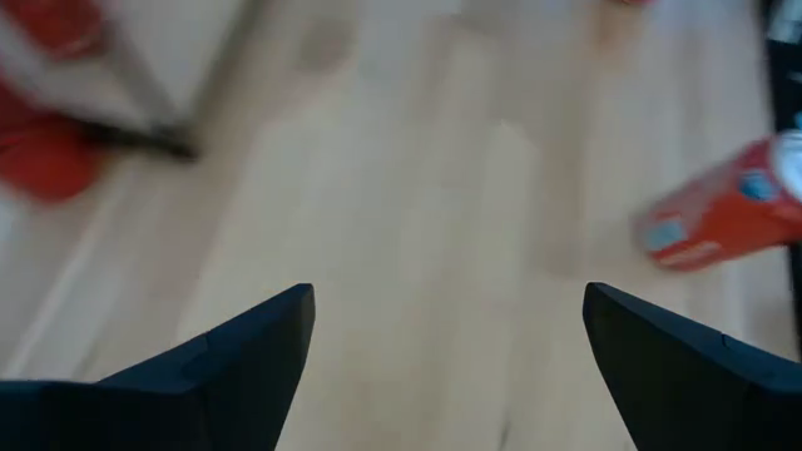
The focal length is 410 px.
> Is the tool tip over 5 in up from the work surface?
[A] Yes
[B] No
A
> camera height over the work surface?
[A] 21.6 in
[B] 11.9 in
B
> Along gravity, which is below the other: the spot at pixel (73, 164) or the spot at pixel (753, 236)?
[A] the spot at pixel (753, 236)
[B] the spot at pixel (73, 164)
B
